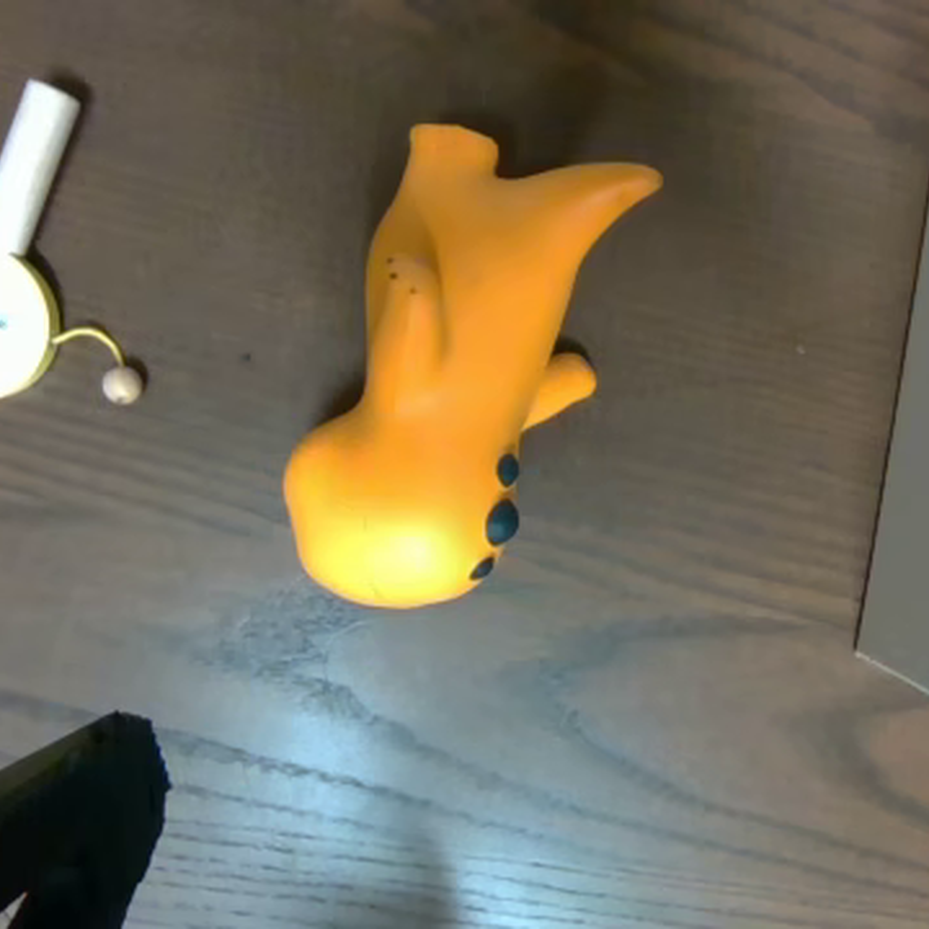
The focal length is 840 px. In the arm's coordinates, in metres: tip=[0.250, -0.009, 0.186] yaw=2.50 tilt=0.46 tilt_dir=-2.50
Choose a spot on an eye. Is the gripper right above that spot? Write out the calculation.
Eye: pixel (501, 519)
Where the gripper would land: (471, 578)
Offset right in the image ~ 0.008 m
Offset up in the image ~ 0.016 m
Image right, in the arm's axes = (cos(yaw), sin(yaw)) = (cos(2.50), sin(2.50)) = (-0.801, 0.598)
Image up, in the arm's axes = (-sin(yaw), cos(yaw)) = (-0.598, -0.801)
Move = offset right * image right + offset up * image up = 0.008 * (-0.801, 0.598) + 0.016 * (-0.598, -0.801) = (-0.016, -0.008) m
Goal = tip + move = (0.250, -0.009) + (-0.016, -0.008) = (0.234, -0.017) m
Distance to move = sqrt((-0.016)**2 + (-0.008)**2) = 0.018 m
Lined up (within 0.02 m)? 0.018 < 0.02, so yes
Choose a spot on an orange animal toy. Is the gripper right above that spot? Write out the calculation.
Orange animal toy: pixel (403, 468)
Where the gripper would land: (471, 578)
Offset right in the image ~ -0.019 m
Offset up in the image ~ 0.031 m
Image right, in the arm's axes = (cos(yaw), sin(yaw)) = (cos(2.50), sin(2.50)) = (-0.801, 0.598)
Image up, in the arm's axes = (-sin(yaw), cos(yaw)) = (-0.598, -0.801)
Move = offset right * image right + offset up * image up = -0.019 * (-0.801, 0.598) + 0.031 * (-0.598, -0.801) = (-0.003, -0.036) m
Goal = tip + move = (0.250, -0.009) + (-0.003, -0.036) = (0.247, -0.045) m
Distance to move = sqrt((-0.003)**2 + (-0.036)**2) = 0.036 m
Lined up (within 0.02 m)? 0.036 >= 0.02, so no
